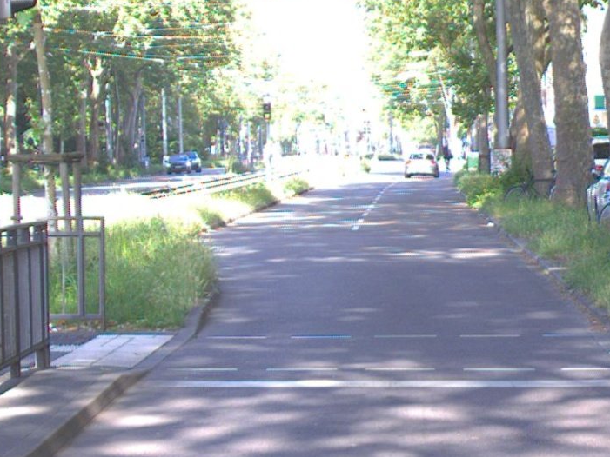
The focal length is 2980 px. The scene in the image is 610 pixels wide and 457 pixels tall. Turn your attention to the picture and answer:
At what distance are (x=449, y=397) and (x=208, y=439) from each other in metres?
3.15

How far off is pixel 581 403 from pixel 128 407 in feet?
9.81

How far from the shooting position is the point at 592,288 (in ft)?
105

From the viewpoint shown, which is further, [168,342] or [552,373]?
[168,342]

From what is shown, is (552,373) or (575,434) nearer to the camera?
(575,434)

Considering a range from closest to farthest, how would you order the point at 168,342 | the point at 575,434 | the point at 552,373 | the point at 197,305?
the point at 575,434, the point at 552,373, the point at 168,342, the point at 197,305

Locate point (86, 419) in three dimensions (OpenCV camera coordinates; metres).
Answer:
(-1.22, 1.06, 16.80)

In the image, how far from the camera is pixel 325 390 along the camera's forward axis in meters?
20.0

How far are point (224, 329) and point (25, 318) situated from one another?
762 cm

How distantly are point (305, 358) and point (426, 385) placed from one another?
2996mm

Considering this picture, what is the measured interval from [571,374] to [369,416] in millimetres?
3576

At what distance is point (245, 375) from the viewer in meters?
21.1

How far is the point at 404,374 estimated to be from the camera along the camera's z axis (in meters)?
21.1

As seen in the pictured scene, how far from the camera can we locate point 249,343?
25.2m

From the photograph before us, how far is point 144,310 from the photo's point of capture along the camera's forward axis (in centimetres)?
2599

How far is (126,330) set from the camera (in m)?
25.4

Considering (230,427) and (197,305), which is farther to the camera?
(197,305)

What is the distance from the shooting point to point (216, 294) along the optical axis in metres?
27.7

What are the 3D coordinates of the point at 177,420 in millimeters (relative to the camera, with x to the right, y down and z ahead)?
(-756, 1133, 17822)

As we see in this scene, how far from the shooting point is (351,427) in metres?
17.3

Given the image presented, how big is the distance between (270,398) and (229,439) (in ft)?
8.72

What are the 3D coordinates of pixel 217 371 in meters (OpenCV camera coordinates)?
(-0.64, 1.04, 21.83)

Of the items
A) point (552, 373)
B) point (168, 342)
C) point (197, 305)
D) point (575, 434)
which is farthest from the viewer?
point (197, 305)
